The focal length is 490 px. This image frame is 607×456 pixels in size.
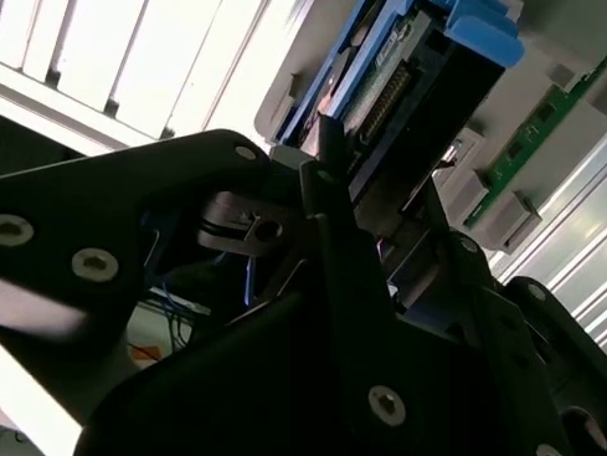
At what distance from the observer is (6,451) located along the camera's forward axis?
1880 mm

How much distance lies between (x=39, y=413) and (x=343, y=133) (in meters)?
0.104

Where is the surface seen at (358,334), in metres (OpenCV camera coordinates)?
(0.008, 0.016, 0.075)

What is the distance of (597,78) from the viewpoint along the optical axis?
0.875 feet

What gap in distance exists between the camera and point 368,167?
0.425 feet

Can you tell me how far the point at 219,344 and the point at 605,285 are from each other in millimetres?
408

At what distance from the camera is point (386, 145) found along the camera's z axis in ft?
0.413

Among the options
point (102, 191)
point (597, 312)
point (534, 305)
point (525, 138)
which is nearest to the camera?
point (102, 191)

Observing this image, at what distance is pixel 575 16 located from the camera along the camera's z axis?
149 mm

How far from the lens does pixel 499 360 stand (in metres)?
0.083

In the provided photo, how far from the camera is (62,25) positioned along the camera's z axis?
0.991ft

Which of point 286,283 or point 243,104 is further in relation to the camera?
point 243,104

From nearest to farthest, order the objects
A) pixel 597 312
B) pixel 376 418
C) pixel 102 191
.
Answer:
pixel 376 418 → pixel 102 191 → pixel 597 312

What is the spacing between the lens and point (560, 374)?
104mm

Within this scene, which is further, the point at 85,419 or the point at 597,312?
the point at 597,312

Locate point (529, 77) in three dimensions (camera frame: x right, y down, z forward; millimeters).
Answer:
(140, -93, 293)

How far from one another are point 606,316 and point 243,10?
0.375 metres

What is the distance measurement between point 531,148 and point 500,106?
3.4 cm

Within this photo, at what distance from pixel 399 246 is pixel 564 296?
1.063 ft

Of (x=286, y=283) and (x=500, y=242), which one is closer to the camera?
(x=286, y=283)

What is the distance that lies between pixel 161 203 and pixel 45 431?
4.0 cm

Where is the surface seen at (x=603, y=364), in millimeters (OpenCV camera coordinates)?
(63, 29, 101)

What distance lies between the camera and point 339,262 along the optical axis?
0.088m
